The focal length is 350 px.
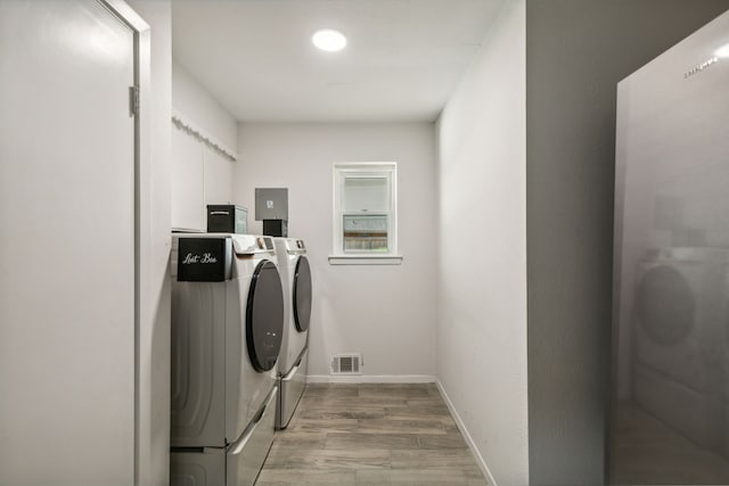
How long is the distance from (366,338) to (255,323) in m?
1.79

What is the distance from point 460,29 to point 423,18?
0.73 feet

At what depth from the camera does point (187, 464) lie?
144 cm

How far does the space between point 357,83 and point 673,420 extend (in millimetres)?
2330

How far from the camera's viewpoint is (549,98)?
1.39 meters

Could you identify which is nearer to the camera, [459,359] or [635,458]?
[635,458]

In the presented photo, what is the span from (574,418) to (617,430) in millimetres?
301

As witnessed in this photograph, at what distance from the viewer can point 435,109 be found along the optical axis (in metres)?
2.89

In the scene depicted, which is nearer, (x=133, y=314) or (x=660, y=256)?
(x=660, y=256)

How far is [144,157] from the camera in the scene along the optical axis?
1196 mm

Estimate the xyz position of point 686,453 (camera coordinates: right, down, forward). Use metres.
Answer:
(0.83, 0.55, 0.90)

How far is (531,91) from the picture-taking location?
139cm

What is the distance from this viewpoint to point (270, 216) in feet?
10.5

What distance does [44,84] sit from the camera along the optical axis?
832 mm

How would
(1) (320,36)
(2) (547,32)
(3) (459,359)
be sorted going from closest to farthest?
(2) (547,32), (1) (320,36), (3) (459,359)

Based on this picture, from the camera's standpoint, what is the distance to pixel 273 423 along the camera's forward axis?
217 centimetres

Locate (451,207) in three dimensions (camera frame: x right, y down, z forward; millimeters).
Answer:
(652, -264, 2598)

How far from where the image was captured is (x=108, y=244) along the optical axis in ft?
3.42

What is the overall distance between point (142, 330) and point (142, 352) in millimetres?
74

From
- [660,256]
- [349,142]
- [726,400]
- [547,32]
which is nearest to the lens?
[726,400]

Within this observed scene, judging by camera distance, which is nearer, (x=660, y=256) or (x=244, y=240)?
(x=660, y=256)

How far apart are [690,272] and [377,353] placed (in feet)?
8.53

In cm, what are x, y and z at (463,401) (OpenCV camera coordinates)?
(65, 104, 229)
